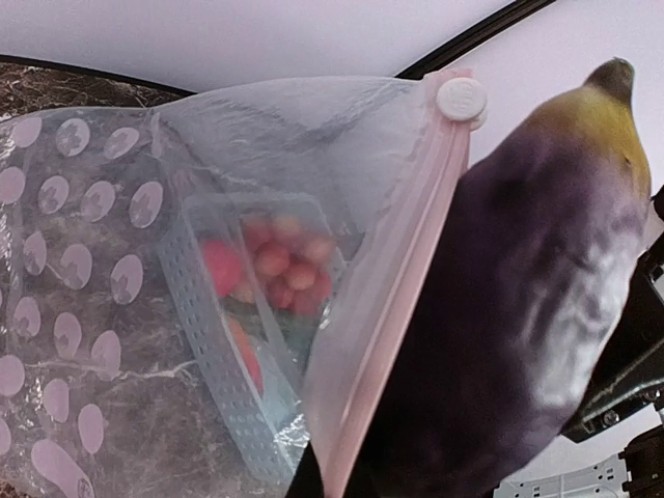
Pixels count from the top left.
The point at column 404, row 48 nearer to the lens than the point at column 204, row 309? Reply YES or NO. -> NO
I need to know: is the point at column 537, row 98 over 400 millimetres from the camera? Reply YES or NO. -> YES
Which would the camera see as farther away: the point at column 542, row 192 or the point at column 177, row 283? -> point at column 177, row 283
distance from camera to the point at column 247, row 225? Answer in millimetres. -> 361
Taking depth into account, what's the distance between the point at column 204, row 309 and the point at column 537, row 98? Answer in millimetres. -> 649
Estimate the distance that separates the point at column 247, row 225 and the point at column 568, row 474. Answer in millimetres. -> 523
How far is the point at column 177, row 283 from the point at column 404, row 48? Answer in millimetres. -> 574
Camera-to-point at column 568, row 474 range? Answer in millimetres. -> 332
